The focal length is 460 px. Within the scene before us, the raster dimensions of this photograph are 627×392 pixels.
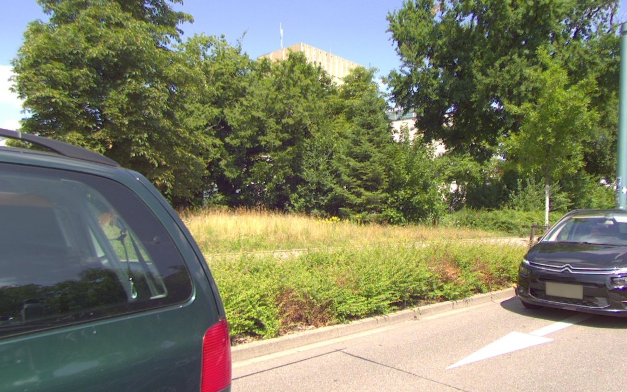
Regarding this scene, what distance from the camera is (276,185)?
2849cm

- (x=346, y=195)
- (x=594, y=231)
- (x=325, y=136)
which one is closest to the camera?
(x=594, y=231)

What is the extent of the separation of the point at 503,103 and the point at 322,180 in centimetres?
1045

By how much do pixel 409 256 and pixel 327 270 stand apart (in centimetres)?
131

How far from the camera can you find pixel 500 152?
12439mm

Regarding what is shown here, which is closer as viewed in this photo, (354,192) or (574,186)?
(354,192)

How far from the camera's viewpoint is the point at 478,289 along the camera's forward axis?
27.8 feet

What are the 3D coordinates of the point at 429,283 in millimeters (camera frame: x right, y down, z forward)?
(1991, 1447, 7936)

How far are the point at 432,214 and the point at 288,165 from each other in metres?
8.99

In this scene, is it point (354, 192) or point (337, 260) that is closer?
point (337, 260)

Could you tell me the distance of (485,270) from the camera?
840cm

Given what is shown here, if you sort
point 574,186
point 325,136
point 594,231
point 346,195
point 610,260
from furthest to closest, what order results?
point 574,186 → point 325,136 → point 346,195 → point 594,231 → point 610,260

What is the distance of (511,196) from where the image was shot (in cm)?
2973

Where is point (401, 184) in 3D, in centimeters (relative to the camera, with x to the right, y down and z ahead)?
(431, -54, 2302)

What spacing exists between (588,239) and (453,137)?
29.8 metres

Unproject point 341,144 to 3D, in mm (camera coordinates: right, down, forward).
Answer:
(1708, -2945, 27863)

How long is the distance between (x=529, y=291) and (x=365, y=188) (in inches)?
674

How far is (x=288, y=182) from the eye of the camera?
26984 mm

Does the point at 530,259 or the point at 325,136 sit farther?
the point at 325,136

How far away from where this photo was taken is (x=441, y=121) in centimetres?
3464

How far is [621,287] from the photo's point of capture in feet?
20.5

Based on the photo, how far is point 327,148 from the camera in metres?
27.4

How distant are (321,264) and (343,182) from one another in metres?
16.9
